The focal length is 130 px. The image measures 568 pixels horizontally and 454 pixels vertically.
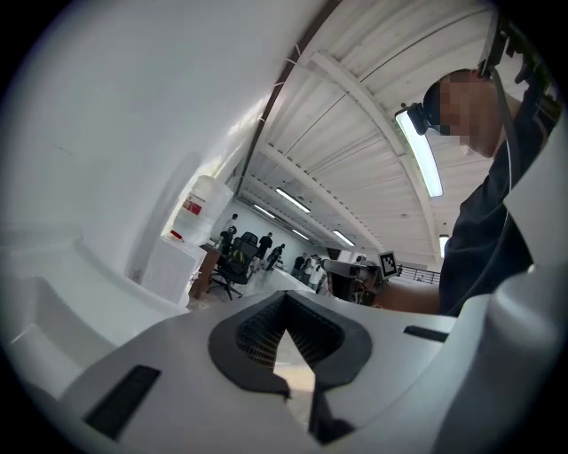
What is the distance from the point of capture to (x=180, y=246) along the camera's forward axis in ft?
2.289

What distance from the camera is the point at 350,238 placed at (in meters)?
4.996

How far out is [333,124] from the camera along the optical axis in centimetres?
154.6

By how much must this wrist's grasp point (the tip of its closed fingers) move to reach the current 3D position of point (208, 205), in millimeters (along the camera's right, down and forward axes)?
(-480, -191, 663)

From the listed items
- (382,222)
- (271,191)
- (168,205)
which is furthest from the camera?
(271,191)

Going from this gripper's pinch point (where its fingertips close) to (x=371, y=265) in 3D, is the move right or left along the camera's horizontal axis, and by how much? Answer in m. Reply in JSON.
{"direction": "right", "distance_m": 0.223}

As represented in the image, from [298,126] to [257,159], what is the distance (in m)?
1.603

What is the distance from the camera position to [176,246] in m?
0.665

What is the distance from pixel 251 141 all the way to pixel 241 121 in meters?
1.279

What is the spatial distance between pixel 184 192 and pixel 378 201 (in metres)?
3.274

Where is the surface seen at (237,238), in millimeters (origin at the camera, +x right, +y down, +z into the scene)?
(-905, 232, 2554)

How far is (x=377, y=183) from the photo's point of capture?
82.72 inches

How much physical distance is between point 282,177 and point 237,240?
207.3 centimetres

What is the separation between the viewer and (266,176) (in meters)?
3.797

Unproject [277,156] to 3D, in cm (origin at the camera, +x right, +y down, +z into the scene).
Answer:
(-13.0, -149.3, 263.6)

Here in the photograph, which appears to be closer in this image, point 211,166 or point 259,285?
point 211,166

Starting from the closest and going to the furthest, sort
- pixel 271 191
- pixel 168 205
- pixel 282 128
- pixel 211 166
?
pixel 168 205, pixel 211 166, pixel 282 128, pixel 271 191

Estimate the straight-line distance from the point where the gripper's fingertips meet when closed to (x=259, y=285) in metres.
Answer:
3.998

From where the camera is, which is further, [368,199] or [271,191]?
[271,191]

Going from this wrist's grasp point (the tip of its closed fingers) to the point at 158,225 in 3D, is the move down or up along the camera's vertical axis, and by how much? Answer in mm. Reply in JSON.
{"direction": "up", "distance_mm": 65}

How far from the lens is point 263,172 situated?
3.698m

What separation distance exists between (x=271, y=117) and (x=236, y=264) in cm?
243.2

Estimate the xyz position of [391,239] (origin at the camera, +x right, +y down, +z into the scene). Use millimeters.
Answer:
(3418, 401, 3568)

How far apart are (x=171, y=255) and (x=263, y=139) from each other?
2.402 m

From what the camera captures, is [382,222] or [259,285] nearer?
[382,222]

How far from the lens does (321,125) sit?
1.645 m

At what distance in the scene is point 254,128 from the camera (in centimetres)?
186.6
